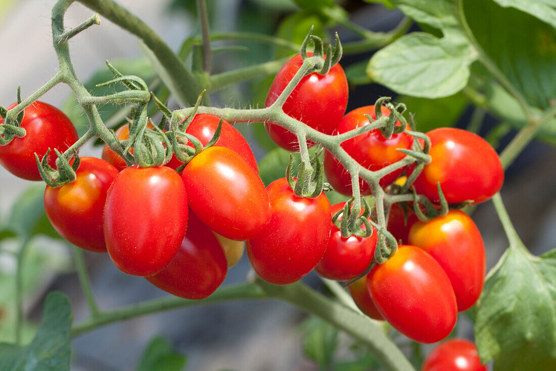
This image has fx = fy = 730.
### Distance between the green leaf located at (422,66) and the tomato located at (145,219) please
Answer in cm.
17.0

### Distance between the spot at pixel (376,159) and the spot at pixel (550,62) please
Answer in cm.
16.0

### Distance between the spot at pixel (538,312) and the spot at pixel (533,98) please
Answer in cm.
12.3

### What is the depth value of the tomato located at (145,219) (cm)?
24.8

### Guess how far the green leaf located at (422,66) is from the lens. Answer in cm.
35.2

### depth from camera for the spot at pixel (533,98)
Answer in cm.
39.9

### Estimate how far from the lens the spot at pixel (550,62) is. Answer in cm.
39.6

